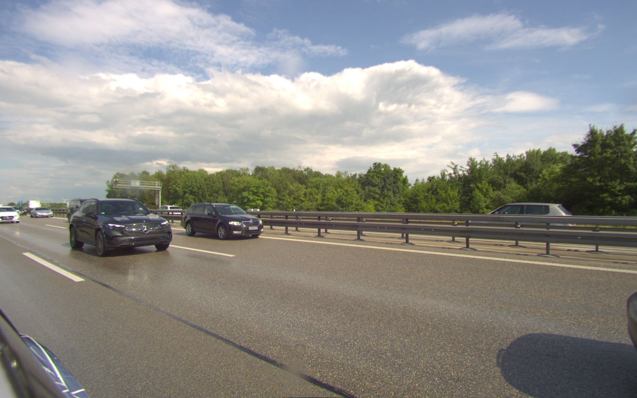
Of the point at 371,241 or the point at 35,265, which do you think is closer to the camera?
the point at 35,265

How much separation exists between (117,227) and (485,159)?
55435 mm

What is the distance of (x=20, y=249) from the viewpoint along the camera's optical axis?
448 inches

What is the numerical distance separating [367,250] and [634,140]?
2862 cm

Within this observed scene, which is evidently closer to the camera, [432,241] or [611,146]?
[432,241]

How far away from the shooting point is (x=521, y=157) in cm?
6130

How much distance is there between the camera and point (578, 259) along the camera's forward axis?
8.11 meters

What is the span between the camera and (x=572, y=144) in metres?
29.1

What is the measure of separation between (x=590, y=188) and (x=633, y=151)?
3.80 meters

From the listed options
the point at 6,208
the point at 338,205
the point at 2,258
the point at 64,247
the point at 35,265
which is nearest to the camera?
the point at 35,265

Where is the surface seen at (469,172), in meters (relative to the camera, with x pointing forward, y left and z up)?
(53.13, -25.07, 4.00)

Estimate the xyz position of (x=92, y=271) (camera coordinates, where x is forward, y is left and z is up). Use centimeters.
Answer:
(730, 488, -158)

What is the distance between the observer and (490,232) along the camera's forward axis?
941 cm

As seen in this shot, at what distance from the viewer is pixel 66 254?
1004 cm

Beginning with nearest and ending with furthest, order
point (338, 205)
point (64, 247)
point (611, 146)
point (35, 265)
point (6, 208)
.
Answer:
point (35, 265) → point (64, 247) → point (611, 146) → point (6, 208) → point (338, 205)

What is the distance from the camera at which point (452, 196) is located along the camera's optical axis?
50306mm

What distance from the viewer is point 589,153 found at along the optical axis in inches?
1091

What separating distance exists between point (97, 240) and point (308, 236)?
7929 millimetres

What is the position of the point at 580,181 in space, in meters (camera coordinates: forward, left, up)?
(29.69, -23.93, 1.45)

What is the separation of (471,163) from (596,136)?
996 inches

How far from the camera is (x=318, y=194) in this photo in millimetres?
71483

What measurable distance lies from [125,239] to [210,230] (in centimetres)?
408

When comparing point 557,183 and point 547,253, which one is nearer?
point 547,253
